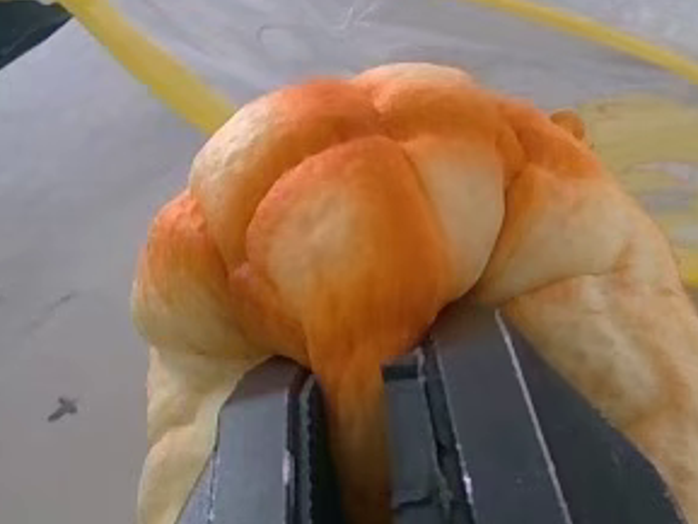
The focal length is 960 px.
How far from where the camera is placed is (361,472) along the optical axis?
7.8 cm

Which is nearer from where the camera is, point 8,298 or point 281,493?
point 281,493

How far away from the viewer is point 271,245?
87 millimetres

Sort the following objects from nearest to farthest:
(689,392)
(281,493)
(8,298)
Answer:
(281,493)
(689,392)
(8,298)

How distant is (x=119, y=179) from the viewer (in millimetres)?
302

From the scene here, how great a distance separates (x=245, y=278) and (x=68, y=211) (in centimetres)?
22.3

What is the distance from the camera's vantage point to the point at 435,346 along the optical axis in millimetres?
83

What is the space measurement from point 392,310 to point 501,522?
0.085 ft

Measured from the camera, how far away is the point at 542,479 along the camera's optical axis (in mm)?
66

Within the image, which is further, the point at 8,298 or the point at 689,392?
the point at 8,298

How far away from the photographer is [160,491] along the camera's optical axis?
3.89 inches

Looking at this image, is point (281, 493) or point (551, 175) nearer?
point (281, 493)

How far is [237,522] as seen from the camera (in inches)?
2.67

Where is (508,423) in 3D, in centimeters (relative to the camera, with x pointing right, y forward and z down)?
(1.2, 7.1, 1.2)

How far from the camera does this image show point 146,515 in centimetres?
10.0

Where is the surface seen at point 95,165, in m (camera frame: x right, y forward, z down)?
(-0.083, 0.309, -0.032)

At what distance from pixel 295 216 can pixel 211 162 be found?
0.052 feet

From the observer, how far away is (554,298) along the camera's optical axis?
95 millimetres

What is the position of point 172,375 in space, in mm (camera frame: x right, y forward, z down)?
(-20, 105, 13)

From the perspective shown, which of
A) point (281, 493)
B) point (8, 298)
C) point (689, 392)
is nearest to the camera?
point (281, 493)

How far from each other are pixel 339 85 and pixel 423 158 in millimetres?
15

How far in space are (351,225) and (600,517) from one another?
0.03 metres
